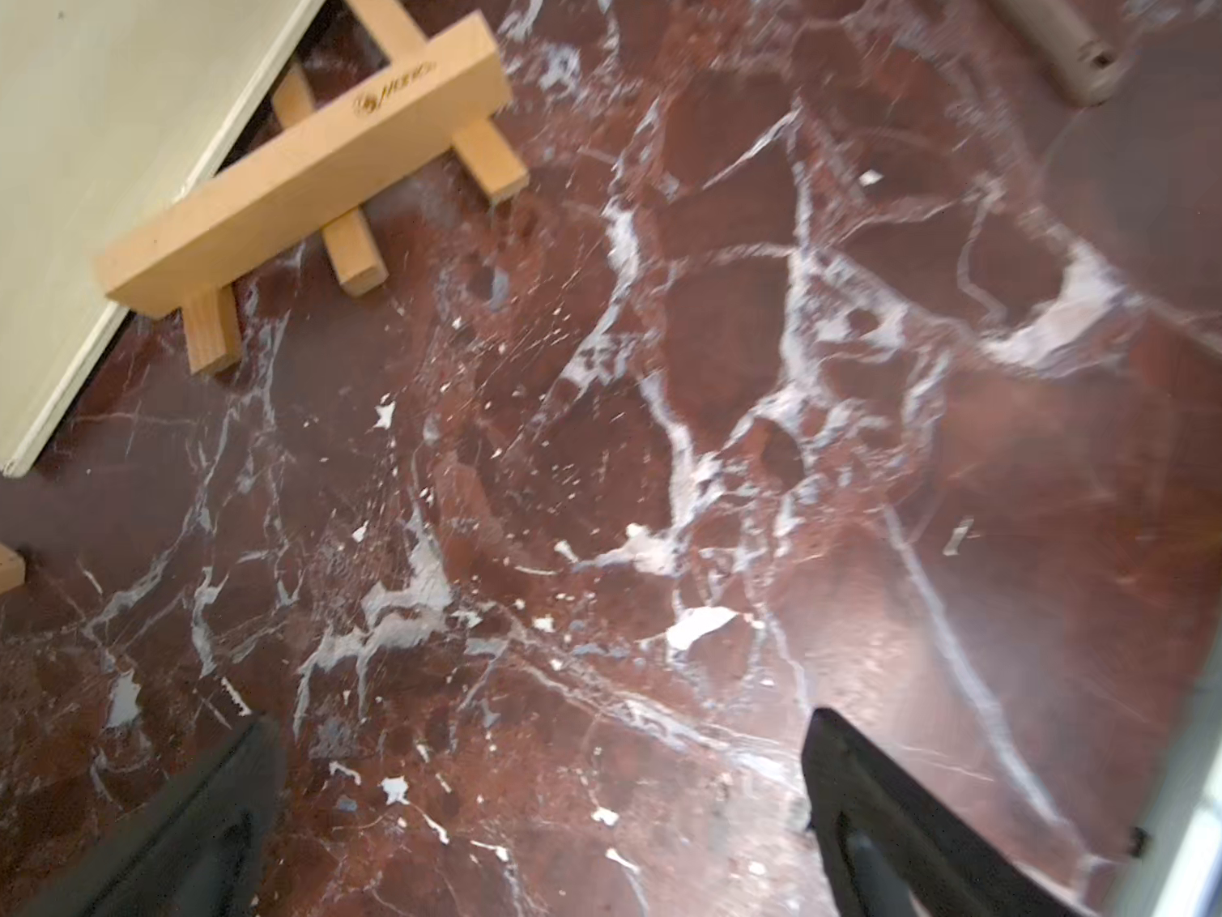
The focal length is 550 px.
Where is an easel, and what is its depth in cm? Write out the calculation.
Location: (308, 171)
Edge pixels: (190, 366), (483, 16)
Size in the image = sqrt((483 - 190)**2 + (366 - 16)**2) = 456 px
Physical size ~ 19.2 cm
Depth = focal length * physical size / size in the image = 550 * 19.2 / 456 = 23.2 cm
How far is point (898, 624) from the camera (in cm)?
20.7
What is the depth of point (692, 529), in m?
0.224
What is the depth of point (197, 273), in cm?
24.5
